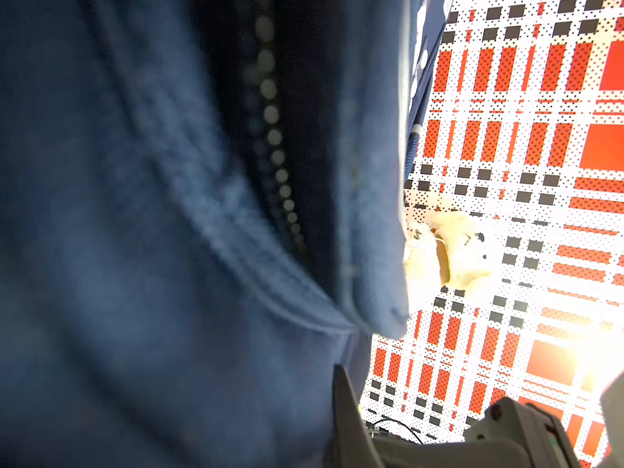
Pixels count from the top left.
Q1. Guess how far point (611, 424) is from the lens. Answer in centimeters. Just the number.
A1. 7.3

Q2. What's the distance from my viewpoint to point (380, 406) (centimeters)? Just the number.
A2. 63.4

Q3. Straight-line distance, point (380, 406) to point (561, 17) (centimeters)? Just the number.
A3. 78.9

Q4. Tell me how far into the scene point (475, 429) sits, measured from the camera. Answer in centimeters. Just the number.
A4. 14.1

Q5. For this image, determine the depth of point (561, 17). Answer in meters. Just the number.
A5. 0.418

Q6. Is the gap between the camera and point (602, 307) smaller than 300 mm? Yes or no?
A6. No.

